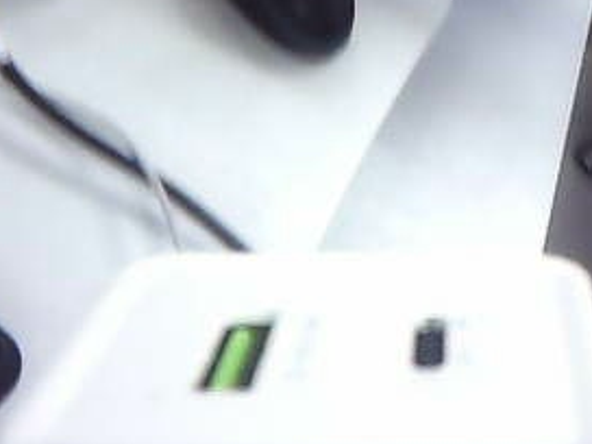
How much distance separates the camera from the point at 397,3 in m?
0.548

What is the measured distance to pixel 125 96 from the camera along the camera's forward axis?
459 mm

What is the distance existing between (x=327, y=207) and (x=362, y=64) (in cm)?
9.1

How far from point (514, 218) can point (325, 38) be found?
166 millimetres

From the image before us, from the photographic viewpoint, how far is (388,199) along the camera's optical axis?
0.540 meters

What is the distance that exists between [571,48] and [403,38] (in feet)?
0.578

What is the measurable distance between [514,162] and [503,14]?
11.8cm

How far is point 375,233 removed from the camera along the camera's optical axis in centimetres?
52.7

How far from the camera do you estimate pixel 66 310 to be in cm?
41.0

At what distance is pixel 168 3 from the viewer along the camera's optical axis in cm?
48.9

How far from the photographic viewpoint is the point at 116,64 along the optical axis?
0.464 metres

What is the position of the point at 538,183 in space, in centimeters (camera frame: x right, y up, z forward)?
(14.7, 2.2, 58.9)

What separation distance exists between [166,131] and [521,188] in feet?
0.752

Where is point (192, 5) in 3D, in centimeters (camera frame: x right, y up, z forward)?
(-5.1, 10.7, 49.4)

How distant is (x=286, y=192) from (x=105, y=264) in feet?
0.295

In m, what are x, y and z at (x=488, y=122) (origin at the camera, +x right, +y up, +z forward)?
(0.117, 0.060, 0.593)

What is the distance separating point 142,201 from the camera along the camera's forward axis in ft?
1.449

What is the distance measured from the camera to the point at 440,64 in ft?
1.970
